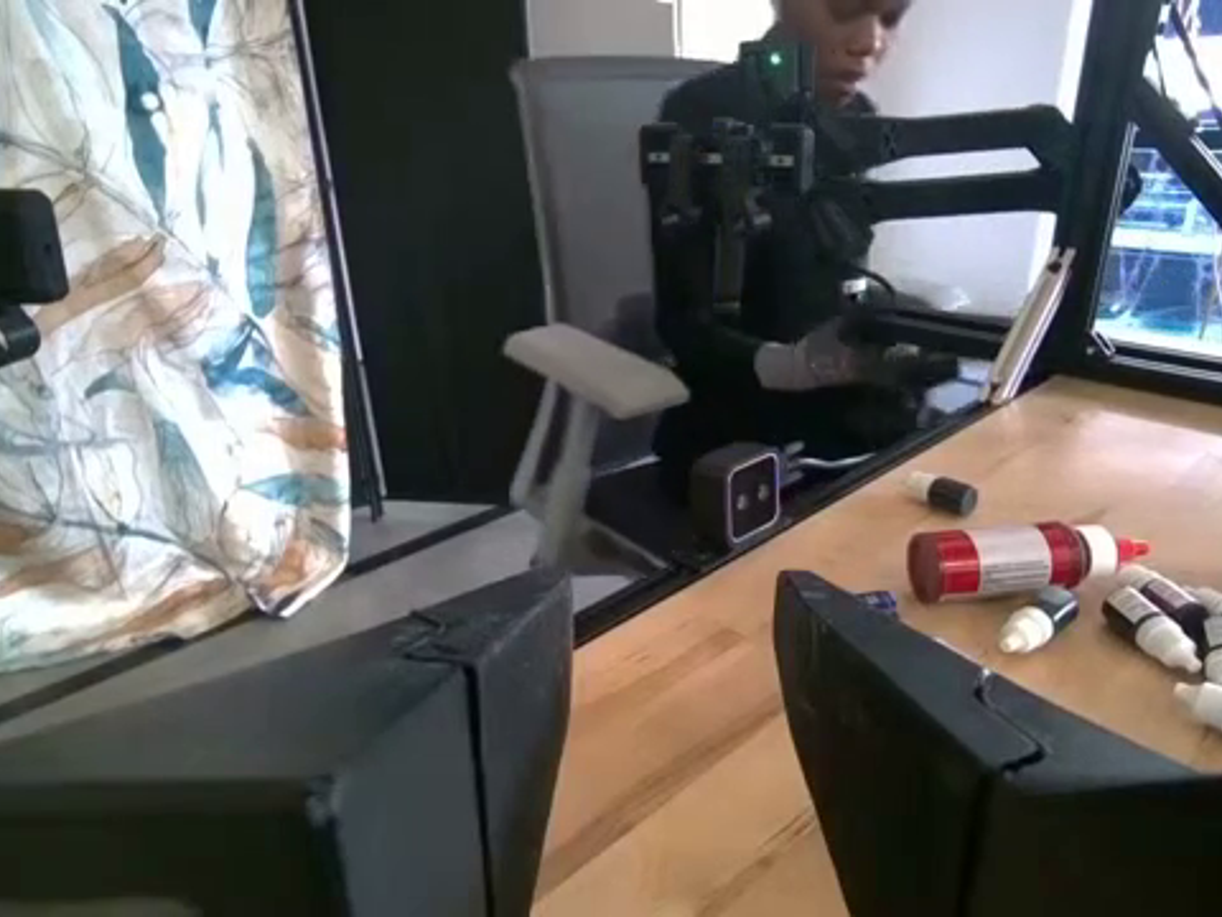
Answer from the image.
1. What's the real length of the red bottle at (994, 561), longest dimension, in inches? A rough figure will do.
It's about 5 inches long.
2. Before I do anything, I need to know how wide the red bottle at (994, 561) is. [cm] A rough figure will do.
3 centimetres wide.
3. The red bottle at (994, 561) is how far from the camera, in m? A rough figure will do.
Roughly 0.40 metres from the viewpoint.
